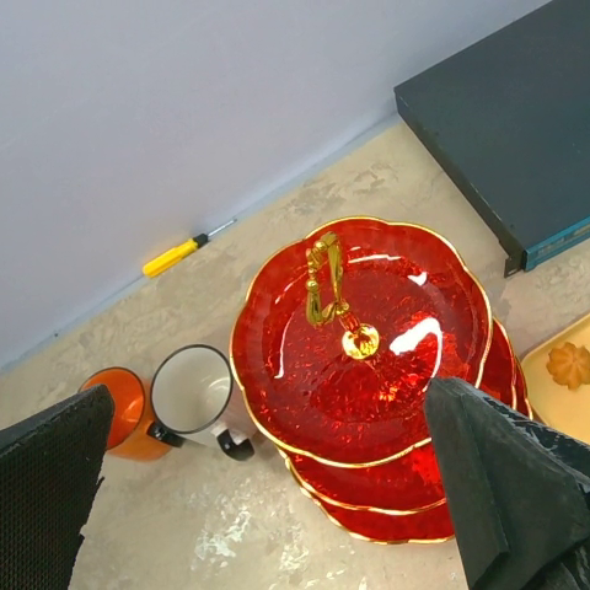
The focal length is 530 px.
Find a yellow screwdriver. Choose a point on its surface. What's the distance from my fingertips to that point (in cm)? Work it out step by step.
Where the fingertips would meet: pixel (277, 389), depth ~ 14.8 cm
Yellow screwdriver: pixel (169, 258), depth ~ 70.9 cm
Forward = object depth - fingertip depth = 70.9 - 14.8 = 56.1 cm
Right of the fingertips ~ -17.5 cm
Down from the fingertips ~ -8.1 cm
Straight-line distance = sqrt(forward**2 + right**2 + down**2) = sqrt(56.1**2 + (-17.5)**2 + (-8.1)**2) = 59.3 cm
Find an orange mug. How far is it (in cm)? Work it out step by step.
Location: (139, 441)
Edge pixels: (93, 373), (155, 459)
Span in the image = sqrt((155 - 93)**2 + (459 - 373)**2) = 106 px
True span ~ 11.3 cm
Distance = focal length * true span / span in the image = 530 * 11.3 / 106 = 56.5 cm
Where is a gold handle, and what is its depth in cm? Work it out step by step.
Location: (360, 341)
Edge pixels: (309, 248), (356, 358)
Span in the image = sqrt((356 - 309)**2 + (358 - 248)**2) = 120 px
True span ~ 7.8 cm
Distance = focal length * true span / span in the image = 530 * 7.8 / 120 = 34.5 cm
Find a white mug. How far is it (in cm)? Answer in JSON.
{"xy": [194, 392], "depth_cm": 54.7}
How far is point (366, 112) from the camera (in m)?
0.70
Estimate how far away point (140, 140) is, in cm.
59.3
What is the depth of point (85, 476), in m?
0.13
